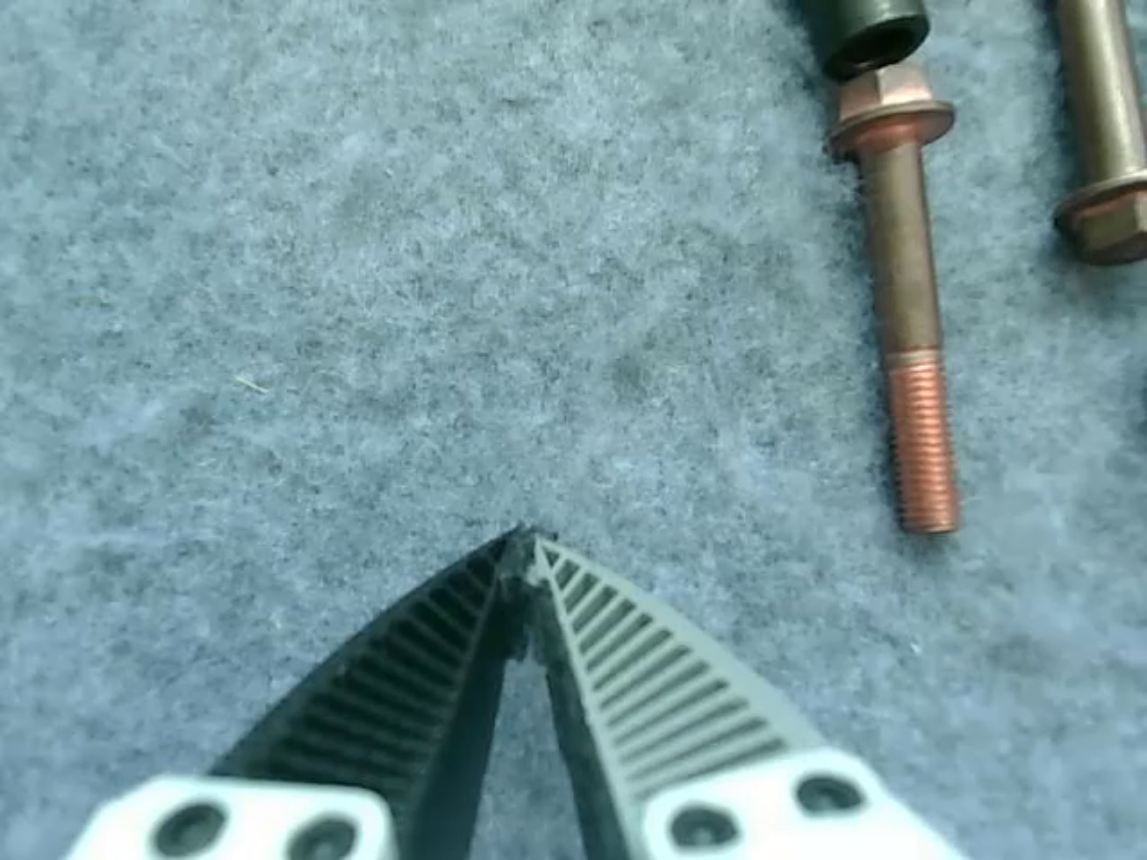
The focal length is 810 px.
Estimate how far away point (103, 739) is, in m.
0.139
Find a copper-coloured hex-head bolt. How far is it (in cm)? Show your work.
Pixel: (893, 115)
Endpoints: (890, 67), (896, 465)
Apparent size = √((896 - 890)² + (465 - 67)²) = 398 px
Actual size ≈ 6.3 cm
Depth = focal length · actual size / apparent size = 810 · 6.3 / 398 = 12.8 cm
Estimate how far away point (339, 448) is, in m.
0.142
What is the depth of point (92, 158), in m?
0.151
